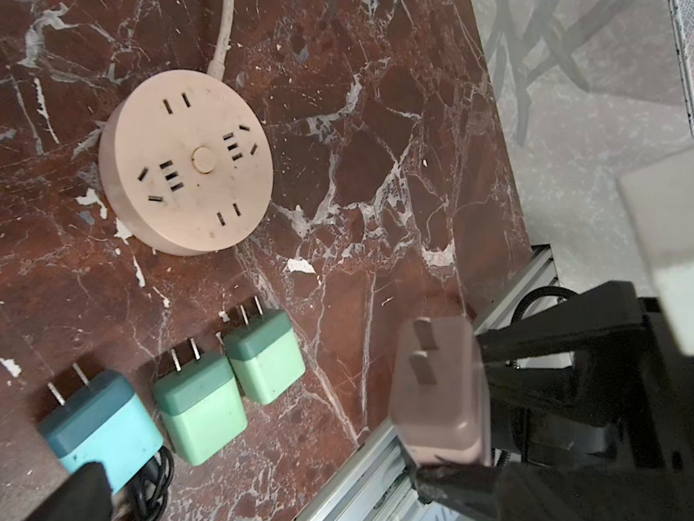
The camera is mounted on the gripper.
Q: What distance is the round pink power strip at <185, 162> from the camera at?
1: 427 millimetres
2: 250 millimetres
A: 2: 250 millimetres
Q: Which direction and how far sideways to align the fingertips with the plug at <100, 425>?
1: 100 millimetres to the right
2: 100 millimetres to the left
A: 2: 100 millimetres to the left
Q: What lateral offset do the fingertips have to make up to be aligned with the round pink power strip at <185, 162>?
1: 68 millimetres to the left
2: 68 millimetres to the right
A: 1: 68 millimetres to the left
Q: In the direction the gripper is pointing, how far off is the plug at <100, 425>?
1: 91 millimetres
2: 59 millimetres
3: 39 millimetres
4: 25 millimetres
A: 1: 91 millimetres
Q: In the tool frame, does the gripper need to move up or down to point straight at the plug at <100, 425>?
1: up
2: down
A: 2: down
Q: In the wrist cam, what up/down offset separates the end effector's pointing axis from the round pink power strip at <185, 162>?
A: 15 millimetres up.
